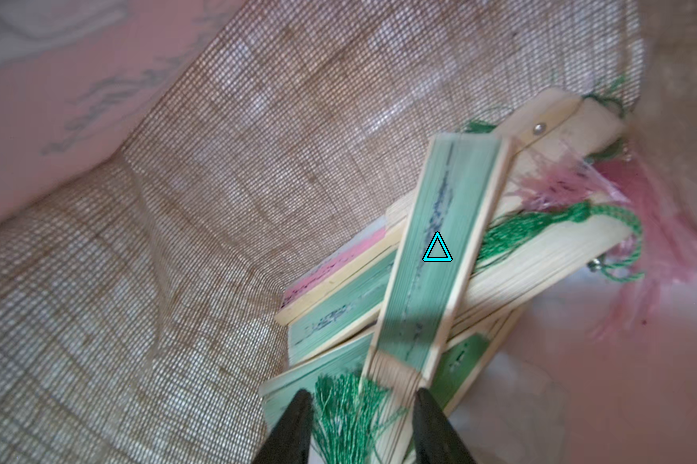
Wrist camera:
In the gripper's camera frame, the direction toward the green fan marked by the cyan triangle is up.
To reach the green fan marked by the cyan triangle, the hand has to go right.
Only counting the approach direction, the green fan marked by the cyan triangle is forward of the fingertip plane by 5.5cm.
